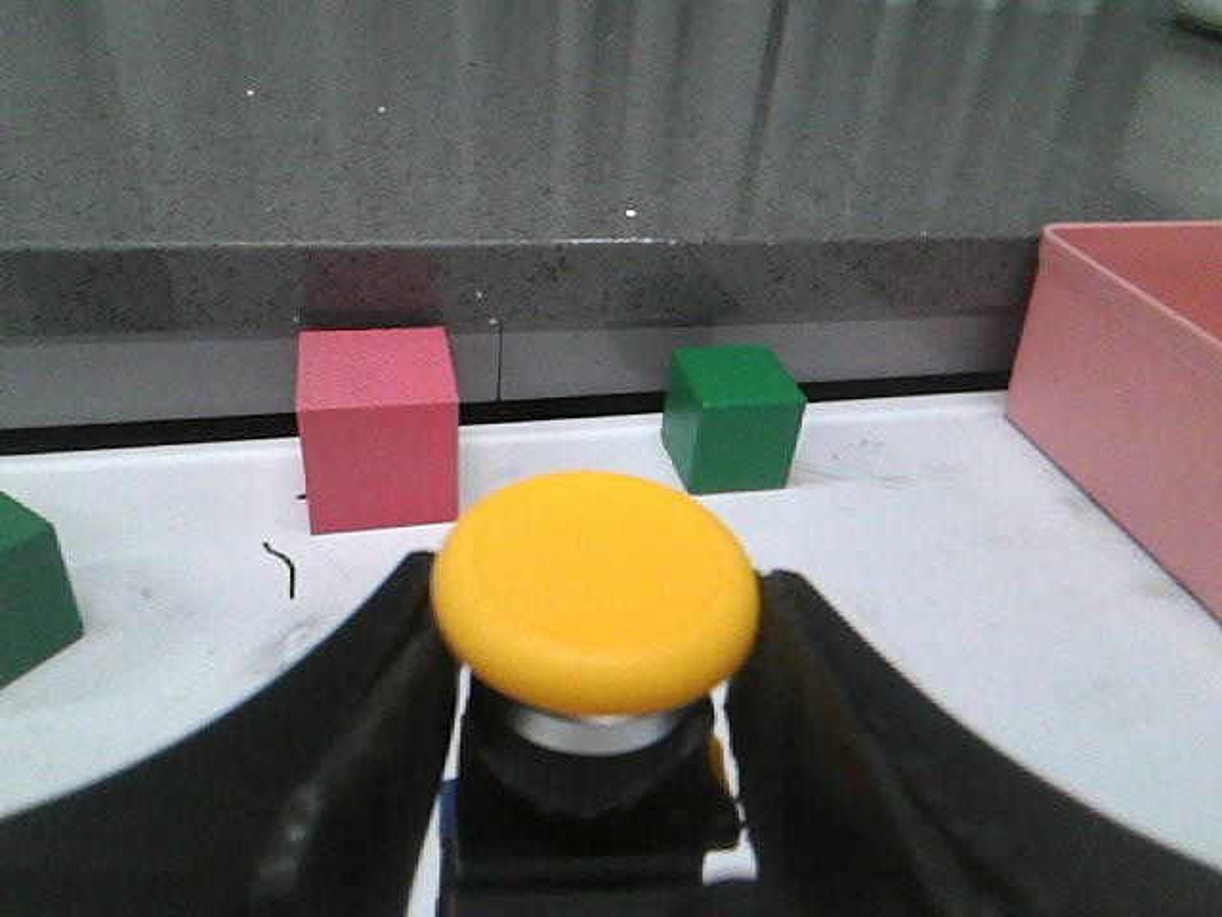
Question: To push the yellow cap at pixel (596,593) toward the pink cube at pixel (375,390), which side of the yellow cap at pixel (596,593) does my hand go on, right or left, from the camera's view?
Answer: right

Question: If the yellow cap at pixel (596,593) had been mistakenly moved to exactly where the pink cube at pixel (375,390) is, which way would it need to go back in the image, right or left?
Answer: right

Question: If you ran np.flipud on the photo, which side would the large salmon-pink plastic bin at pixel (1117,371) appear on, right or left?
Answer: right

